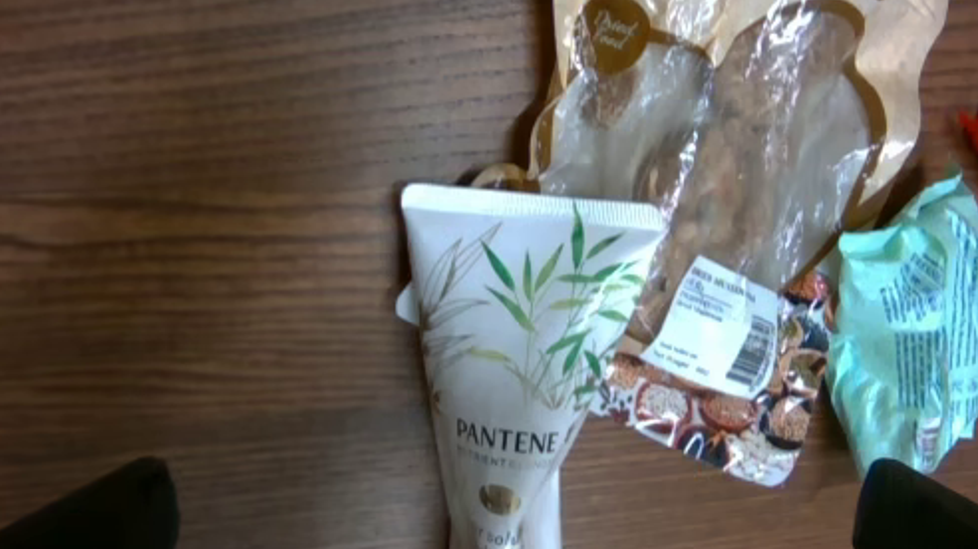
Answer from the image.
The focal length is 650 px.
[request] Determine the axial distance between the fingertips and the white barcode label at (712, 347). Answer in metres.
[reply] 0.113 metres
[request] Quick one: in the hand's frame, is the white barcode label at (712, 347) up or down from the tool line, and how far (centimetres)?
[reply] 4.8 centimetres down
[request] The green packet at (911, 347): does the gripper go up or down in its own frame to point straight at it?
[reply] down
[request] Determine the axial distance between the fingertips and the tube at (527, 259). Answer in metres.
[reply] 0.110 metres
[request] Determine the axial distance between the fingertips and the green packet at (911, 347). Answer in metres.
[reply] 0.131 metres
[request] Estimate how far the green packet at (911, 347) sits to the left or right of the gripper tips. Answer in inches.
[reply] 6.0 inches to the right
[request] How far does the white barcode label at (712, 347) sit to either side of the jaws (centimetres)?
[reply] 7.0 centimetres to the right
